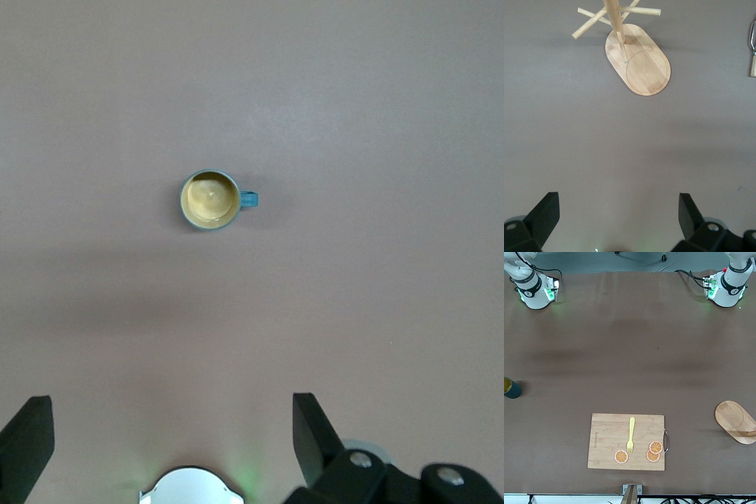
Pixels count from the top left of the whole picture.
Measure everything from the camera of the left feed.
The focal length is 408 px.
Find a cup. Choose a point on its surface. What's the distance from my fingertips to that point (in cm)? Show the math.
Where the fingertips would meet: at (173, 401), depth ≈ 16.4 cm
Cup: at (210, 200), depth ≈ 61.9 cm
Ahead = object depth - fingertip depth = 61.9 - 16.4 = 45.5 cm
Right of the fingertips ≈ 2.7 cm
Down from the fingertips ≈ -14.0 cm
Distance = √(ahead² + right² + down²) = √(45.5² + 2.7² + (-14.0)²) = 47.7 cm
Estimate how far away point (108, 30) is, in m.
0.588
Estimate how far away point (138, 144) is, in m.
0.615
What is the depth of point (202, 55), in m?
0.589
